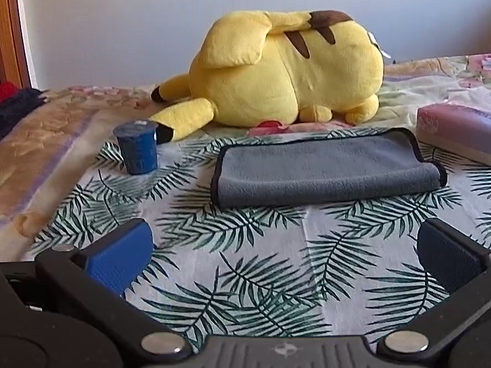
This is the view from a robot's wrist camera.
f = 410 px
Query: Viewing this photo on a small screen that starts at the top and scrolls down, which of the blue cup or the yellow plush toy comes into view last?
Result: The blue cup
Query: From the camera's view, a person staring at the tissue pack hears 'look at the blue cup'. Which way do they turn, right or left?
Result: Left
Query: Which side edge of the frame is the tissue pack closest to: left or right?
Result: Right
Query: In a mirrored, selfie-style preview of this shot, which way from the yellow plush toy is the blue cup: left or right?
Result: Right
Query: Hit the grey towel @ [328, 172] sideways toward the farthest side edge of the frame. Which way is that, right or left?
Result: Left
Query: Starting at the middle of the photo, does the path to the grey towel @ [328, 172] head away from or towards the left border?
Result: Away from
